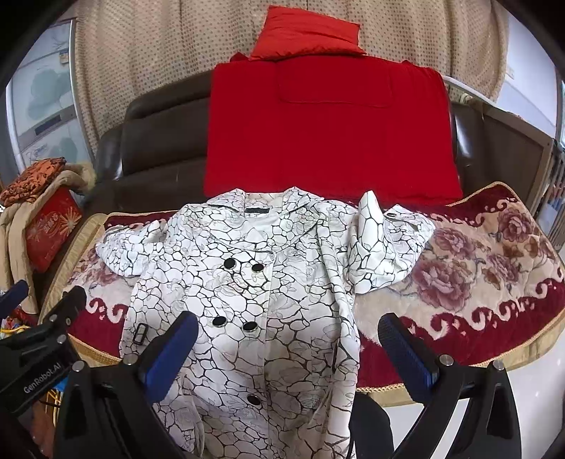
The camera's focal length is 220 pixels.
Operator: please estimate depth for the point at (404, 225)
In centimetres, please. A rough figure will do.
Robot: 43cm
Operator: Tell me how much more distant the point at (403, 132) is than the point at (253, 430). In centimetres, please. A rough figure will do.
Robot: 24cm
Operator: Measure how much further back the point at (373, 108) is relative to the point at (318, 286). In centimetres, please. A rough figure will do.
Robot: 15cm
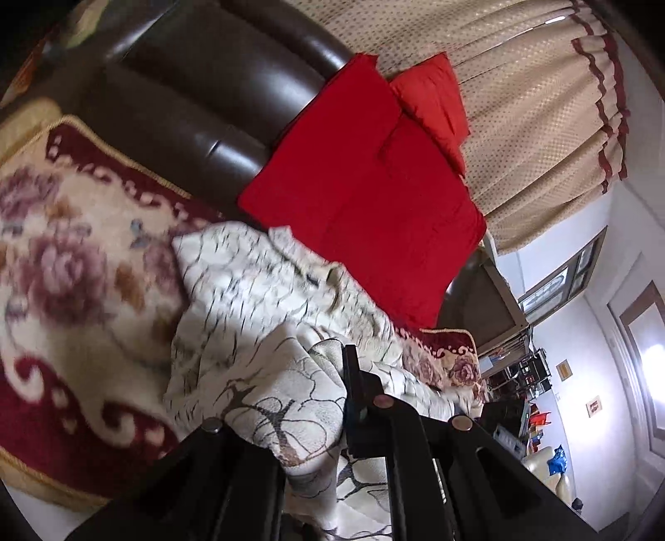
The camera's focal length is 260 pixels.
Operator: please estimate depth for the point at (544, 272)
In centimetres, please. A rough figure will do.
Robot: 193cm
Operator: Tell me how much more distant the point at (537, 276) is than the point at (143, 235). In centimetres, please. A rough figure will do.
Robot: 169cm
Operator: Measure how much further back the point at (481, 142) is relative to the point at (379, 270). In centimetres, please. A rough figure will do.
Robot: 16cm
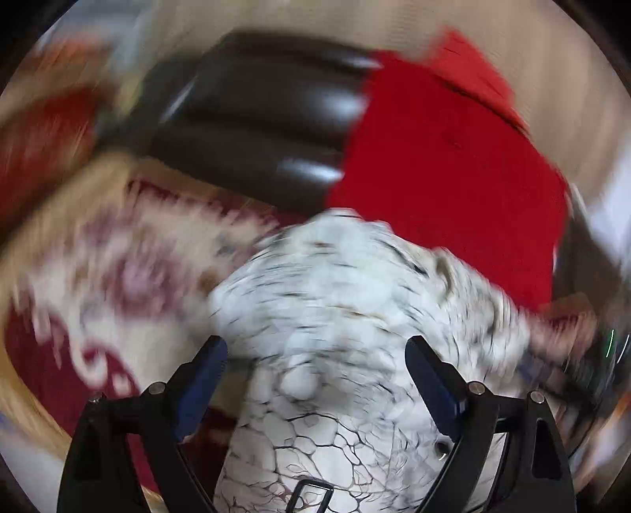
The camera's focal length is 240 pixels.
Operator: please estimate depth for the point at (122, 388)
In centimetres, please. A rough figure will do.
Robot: 15cm
